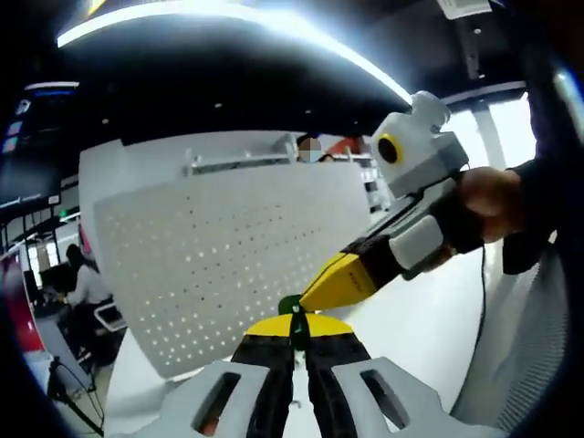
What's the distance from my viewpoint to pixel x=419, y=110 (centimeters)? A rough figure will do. The camera is 11 centimeters from pixel x=419, y=110.
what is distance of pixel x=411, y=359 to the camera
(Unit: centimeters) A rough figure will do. About 21 centimeters from the camera.
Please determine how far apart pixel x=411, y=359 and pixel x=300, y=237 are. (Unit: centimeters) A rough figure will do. I'd say 34 centimeters.
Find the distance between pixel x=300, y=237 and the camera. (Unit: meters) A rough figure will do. 0.44 meters or so.
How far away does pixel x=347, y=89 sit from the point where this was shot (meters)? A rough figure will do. Estimated at 2.62 meters.
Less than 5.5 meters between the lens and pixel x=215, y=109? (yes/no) yes
